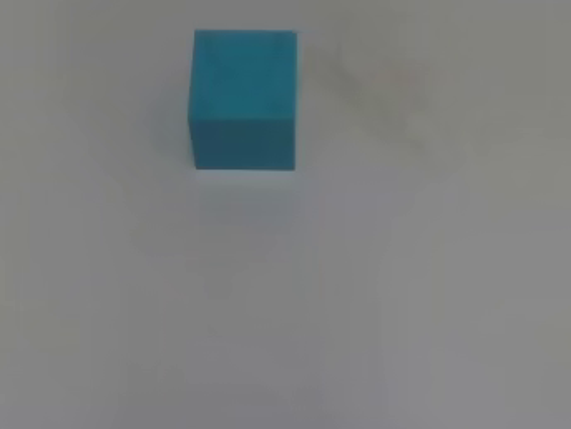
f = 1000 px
Along the tool's pointing axis, how far past the tip is the blue block at x=243, y=93?
(A) 23 centimetres
(B) 15 centimetres
(A)
The gripper must shift which way to line up with the blue block at x=243, y=93, left or right?
(A) right
(B) left
(B)
